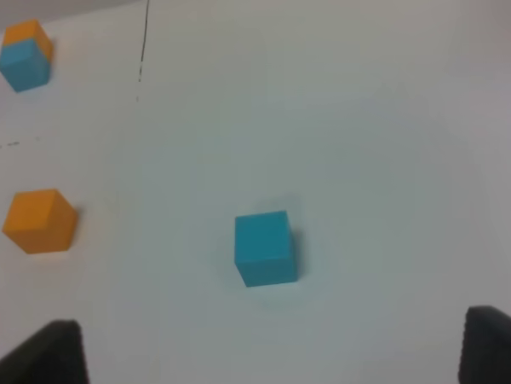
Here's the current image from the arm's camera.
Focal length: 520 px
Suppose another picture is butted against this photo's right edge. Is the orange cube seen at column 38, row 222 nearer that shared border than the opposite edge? No
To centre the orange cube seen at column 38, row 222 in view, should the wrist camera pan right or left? Left
